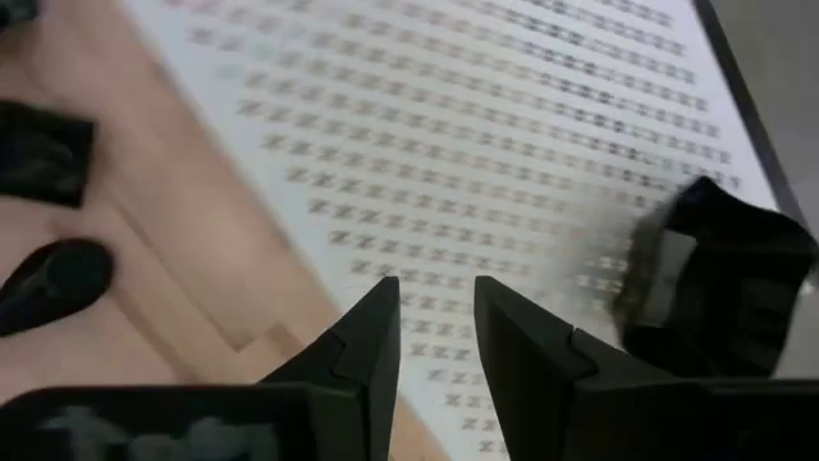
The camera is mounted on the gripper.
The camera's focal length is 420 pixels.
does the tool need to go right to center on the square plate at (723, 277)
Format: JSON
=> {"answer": true}
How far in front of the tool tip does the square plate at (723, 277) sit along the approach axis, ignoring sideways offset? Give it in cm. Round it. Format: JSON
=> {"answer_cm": 8}
